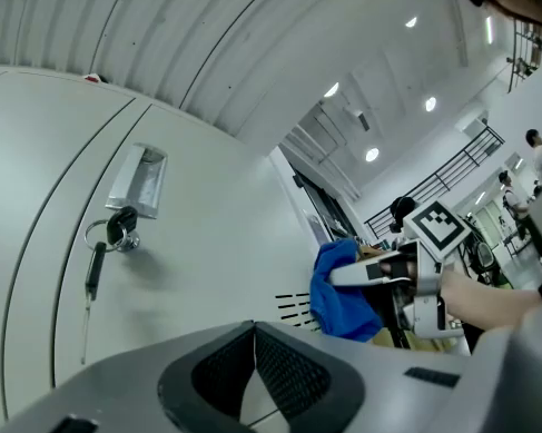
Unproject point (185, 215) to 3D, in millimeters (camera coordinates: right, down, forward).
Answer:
(-81, -2, 147)

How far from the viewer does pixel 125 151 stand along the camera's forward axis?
0.450 ft

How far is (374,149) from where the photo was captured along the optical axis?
505.8 cm

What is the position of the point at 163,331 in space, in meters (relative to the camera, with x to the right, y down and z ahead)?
(-0.066, 0.070, 0.077)

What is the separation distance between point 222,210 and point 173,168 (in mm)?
76

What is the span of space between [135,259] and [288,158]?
4.373 m

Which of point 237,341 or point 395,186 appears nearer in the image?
point 237,341

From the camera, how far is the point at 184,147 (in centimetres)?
21.5

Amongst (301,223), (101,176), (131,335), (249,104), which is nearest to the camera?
(131,335)

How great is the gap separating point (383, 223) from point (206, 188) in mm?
6748

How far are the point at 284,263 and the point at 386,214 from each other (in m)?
6.697

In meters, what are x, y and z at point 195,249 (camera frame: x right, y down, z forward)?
(-0.064, 0.028, 0.132)

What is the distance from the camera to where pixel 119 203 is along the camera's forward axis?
105mm

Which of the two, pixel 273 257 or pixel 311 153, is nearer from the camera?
pixel 273 257

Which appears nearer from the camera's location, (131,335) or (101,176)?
(131,335)

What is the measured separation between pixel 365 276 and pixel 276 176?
284 millimetres

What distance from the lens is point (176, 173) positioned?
173 mm

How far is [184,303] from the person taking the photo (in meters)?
0.098

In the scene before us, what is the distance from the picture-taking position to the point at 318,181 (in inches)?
200.58

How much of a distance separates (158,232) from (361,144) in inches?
235.81

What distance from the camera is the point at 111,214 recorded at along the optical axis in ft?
0.316

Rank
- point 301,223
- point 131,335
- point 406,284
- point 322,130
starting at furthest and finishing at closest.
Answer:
point 322,130, point 301,223, point 406,284, point 131,335

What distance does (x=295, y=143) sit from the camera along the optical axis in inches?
164.12
